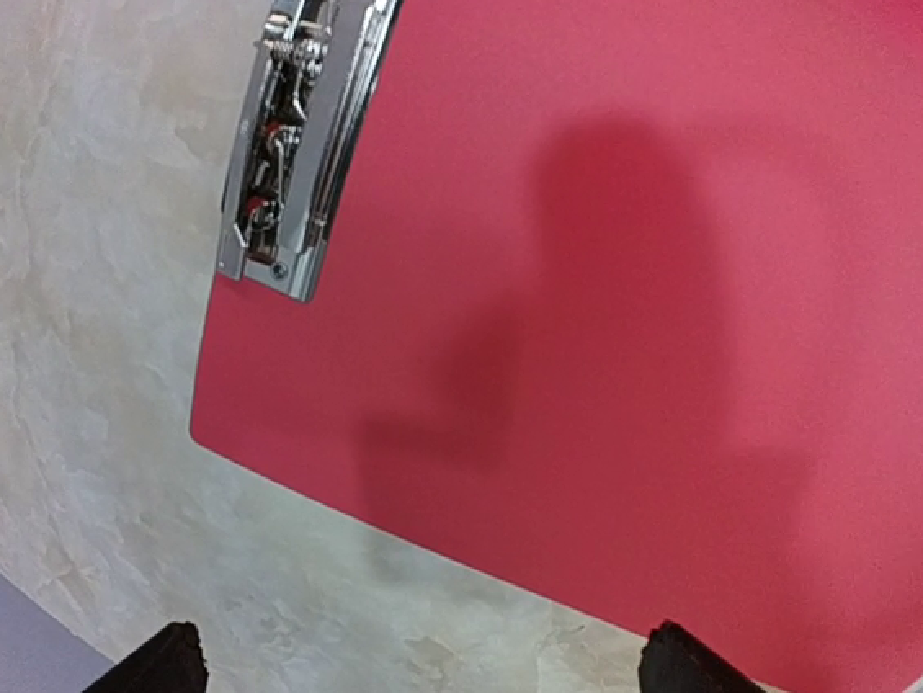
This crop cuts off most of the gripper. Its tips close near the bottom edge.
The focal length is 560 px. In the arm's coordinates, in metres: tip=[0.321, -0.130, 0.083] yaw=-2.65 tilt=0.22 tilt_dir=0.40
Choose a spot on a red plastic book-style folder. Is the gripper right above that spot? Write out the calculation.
Red plastic book-style folder: pixel (615, 353)
Going straight down, the gripper lands at: (479, 448)
Offset right in the picture ≈ 0.035 m
Offset up in the picture ≈ 0.033 m
Picture right, in the arm's axes = (cos(yaw), sin(yaw)) = (cos(-2.65), sin(-2.65)) = (-0.882, -0.472)
Picture up, in the arm's axes = (-sin(yaw), cos(yaw)) = (0.472, -0.882)
Move = offset right × picture right + offset up × picture up = 0.035 × (-0.882, -0.472) + 0.033 × (0.472, -0.882) = (-0.015, -0.046) m
Target = tip + move = (0.321, -0.130) + (-0.015, -0.046) = (0.306, -0.176) m
Length of the move = √((-0.015)² + (-0.046)²) = 0.048 m
Lined up (within 0.02 m)? 0.048 ≥ 0.02, so no
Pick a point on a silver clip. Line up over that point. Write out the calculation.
Silver clip: pixel (324, 40)
Going straight down, the gripper lands at: (479, 448)
Offset right in the picture ≈ -0.042 m
Offset up in the picture ≈ 0.113 m
Picture right, in the arm's axes = (cos(yaw), sin(yaw)) = (cos(-2.65), sin(-2.65)) = (-0.882, -0.472)
Picture up, in the arm's axes = (-sin(yaw), cos(yaw)) = (0.472, -0.882)
Move = offset right × picture right + offset up × picture up = -0.042 × (-0.882, -0.472) + 0.113 × (0.472, -0.882) = (0.090, -0.080) m
Target = tip + move = (0.321, -0.130) + (0.090, -0.080) = (0.411, -0.210) m
Length of the move = √(0.090² + (-0.080)²) = 0.120 m
Already lined up (within 0.02 m)? 0.120 ≥ 0.02, so no
